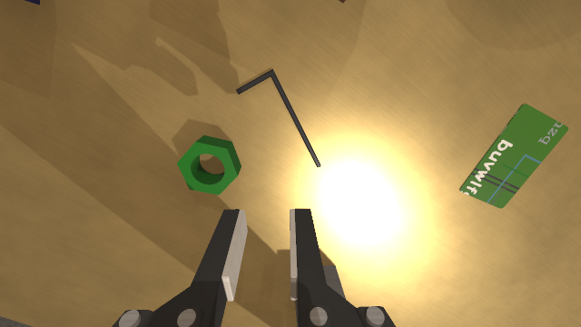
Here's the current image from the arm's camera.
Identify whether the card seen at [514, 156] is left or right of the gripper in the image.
right
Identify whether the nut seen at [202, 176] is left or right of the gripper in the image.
left
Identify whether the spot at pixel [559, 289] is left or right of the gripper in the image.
right
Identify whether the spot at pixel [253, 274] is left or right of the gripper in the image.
left
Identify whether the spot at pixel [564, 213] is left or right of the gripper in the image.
right
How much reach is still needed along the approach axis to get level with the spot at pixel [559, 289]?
around 7.5 cm
